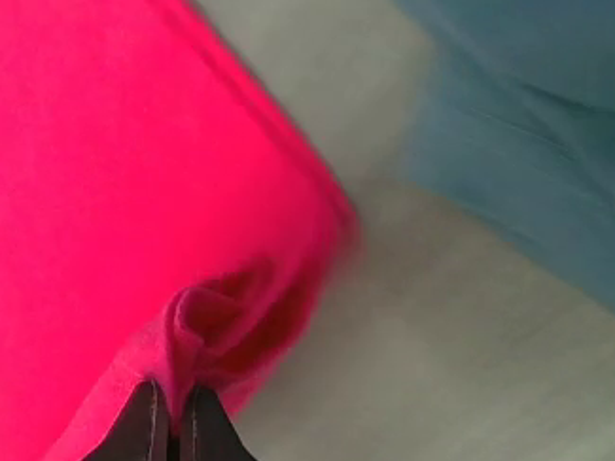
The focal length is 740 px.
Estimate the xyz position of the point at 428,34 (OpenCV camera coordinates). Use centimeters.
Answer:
(2.6, -4.4, 17.9)

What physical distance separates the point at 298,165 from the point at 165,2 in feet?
0.210

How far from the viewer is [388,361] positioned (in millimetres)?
206

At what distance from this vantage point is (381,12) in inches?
7.41

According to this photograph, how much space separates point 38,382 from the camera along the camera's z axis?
28.1cm

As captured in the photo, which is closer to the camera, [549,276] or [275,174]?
[549,276]

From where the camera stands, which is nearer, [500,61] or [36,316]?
[500,61]

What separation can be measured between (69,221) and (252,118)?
8.5 cm

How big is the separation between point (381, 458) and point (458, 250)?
6.7 cm

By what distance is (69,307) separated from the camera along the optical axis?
0.261 metres

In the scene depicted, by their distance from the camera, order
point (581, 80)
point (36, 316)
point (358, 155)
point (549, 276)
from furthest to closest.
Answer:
point (36, 316), point (358, 155), point (549, 276), point (581, 80)

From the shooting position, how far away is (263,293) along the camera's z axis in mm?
203

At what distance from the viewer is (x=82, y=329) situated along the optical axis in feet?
0.849

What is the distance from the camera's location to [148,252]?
234mm

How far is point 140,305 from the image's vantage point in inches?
9.41

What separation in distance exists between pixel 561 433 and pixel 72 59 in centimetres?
18.1

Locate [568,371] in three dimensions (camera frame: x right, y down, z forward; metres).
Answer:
(0.060, 0.033, 0.180)

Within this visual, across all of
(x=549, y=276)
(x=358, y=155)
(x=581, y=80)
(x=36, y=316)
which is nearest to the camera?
(x=581, y=80)

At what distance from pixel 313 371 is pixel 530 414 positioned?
6.3cm

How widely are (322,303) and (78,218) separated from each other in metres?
0.094

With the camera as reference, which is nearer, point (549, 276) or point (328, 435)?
point (549, 276)

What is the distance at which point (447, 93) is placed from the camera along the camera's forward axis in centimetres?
17.3

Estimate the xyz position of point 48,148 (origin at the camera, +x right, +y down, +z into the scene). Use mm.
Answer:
(-90, -29, 252)
